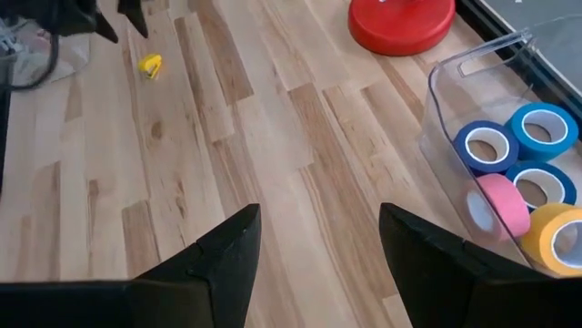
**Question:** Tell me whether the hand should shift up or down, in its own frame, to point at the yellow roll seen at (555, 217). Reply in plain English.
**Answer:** In the gripper's own frame, the vertical direction toward the yellow roll seen at (555, 217) is down.

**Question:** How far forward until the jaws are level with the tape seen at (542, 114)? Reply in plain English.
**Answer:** The axial distance from the jaws to the tape seen at (542, 114) is 22.1 cm.

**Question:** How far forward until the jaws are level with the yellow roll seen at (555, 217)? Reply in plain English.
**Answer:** The axial distance from the jaws to the yellow roll seen at (555, 217) is 12.3 cm.

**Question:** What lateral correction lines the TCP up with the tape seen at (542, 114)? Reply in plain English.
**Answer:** To line the gripper up with the tape seen at (542, 114), it needs to move 25.8 cm right.

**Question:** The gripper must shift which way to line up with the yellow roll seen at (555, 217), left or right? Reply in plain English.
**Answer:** To grasp the yellow roll seen at (555, 217), the jaws have to slide right.

